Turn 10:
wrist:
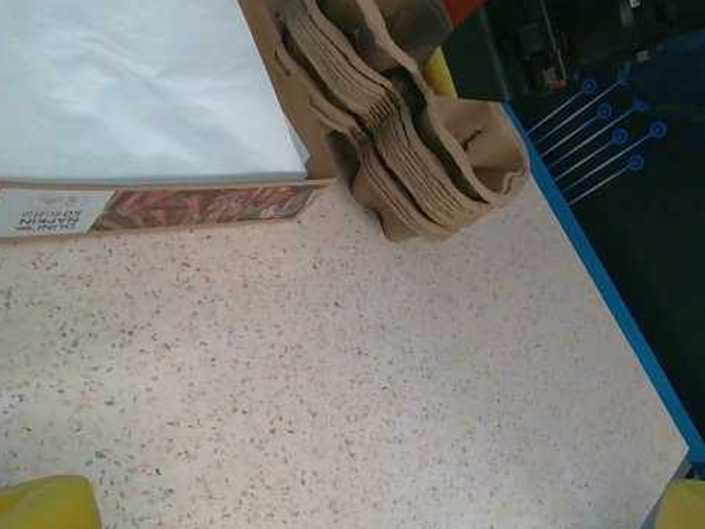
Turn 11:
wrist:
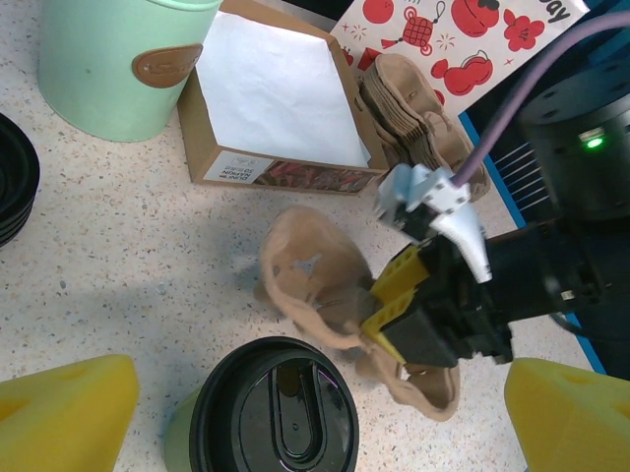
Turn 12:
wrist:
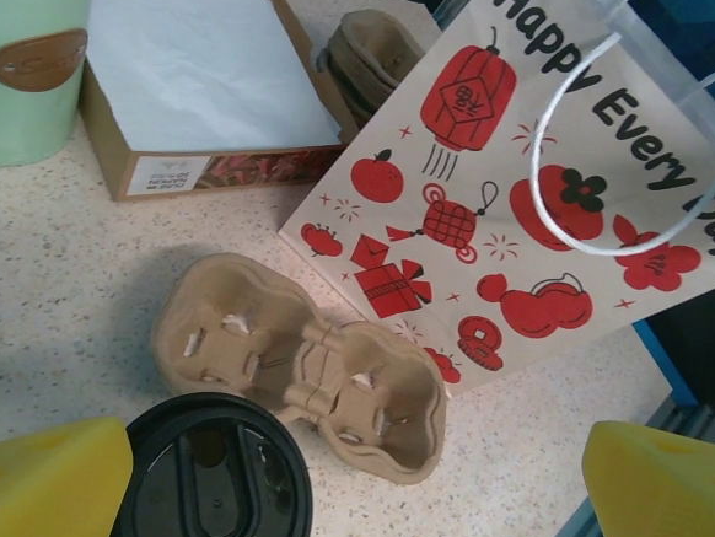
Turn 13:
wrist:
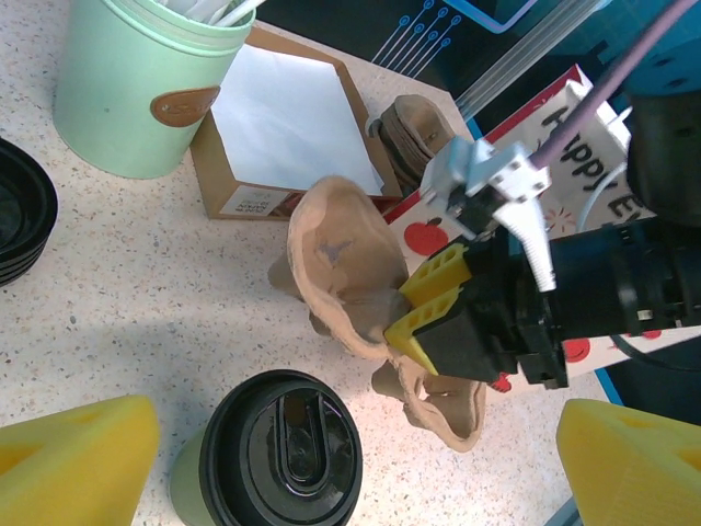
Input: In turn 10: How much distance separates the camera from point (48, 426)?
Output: 10.7 in.
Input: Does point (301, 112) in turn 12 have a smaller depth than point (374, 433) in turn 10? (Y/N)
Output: N.
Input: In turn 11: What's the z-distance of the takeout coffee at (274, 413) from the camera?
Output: 6.8 in.
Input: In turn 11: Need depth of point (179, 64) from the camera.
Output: 11.1 in.
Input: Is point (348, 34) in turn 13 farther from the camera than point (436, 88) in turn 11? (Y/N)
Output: Y.
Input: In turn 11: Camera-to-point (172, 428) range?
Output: 9.2 in.
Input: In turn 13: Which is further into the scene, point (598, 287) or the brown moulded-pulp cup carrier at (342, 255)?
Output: The brown moulded-pulp cup carrier at (342, 255).
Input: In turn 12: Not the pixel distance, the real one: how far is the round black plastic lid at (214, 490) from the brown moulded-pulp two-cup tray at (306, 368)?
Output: 5.4 in.
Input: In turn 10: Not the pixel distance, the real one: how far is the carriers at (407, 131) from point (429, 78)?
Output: 1.5 in.
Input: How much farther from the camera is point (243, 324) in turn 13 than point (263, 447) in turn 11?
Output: 7.6 in.
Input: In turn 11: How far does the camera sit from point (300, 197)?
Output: 16.5 in.
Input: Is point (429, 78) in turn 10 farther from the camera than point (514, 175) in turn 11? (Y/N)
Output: N.
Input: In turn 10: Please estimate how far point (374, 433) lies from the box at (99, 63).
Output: 11.3 in.
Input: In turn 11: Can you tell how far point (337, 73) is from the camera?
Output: 19.1 in.
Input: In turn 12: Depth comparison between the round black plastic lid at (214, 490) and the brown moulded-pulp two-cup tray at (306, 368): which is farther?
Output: The brown moulded-pulp two-cup tray.
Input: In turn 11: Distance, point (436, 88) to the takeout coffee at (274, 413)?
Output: 19.5 in.
